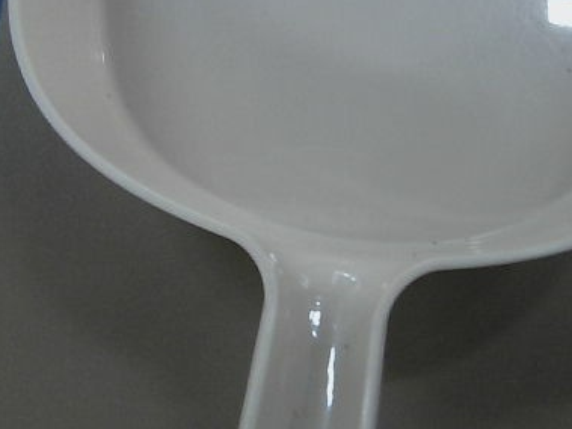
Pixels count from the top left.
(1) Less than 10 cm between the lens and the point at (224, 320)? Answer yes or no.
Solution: No.
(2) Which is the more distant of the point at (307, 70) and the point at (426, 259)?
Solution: The point at (307, 70).
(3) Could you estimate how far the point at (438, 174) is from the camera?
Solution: 24.0 cm.
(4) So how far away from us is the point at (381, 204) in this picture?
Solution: 23.9 cm.
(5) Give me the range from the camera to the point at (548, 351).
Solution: 22.9 cm.
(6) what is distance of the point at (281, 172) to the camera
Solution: 24.3 cm.
